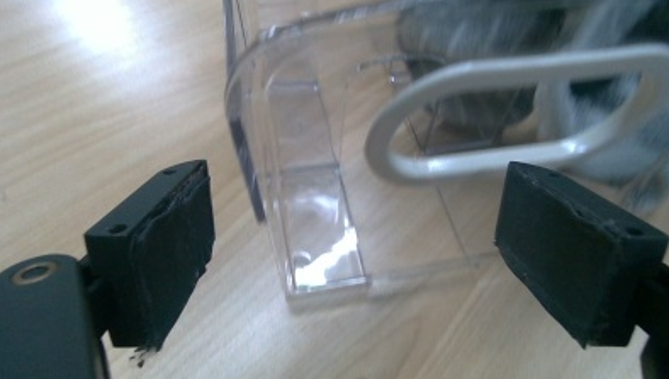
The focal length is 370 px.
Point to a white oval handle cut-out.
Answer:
(523,111)

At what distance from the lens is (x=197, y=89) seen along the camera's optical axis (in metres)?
0.264

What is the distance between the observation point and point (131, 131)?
0.785 ft

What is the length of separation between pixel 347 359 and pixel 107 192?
0.535 feet

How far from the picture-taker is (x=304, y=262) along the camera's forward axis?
0.191 meters

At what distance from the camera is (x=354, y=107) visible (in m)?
0.259

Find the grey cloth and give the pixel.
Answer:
(483, 34)

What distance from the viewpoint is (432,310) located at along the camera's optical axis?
18.0 centimetres

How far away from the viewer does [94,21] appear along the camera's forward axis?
310 mm

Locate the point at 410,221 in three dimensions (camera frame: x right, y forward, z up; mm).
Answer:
(42, 208, -18)

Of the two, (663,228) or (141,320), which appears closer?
(141,320)

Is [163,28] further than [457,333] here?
Yes

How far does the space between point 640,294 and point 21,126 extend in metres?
0.320

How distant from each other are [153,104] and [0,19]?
186 mm

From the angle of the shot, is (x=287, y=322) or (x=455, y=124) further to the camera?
(x=455, y=124)

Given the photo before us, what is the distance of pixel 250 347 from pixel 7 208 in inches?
6.38

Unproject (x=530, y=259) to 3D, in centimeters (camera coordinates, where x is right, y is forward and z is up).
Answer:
(4.7, 8.9, -1.7)

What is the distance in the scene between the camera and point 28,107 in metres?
0.248

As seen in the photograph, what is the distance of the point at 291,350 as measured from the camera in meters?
0.167
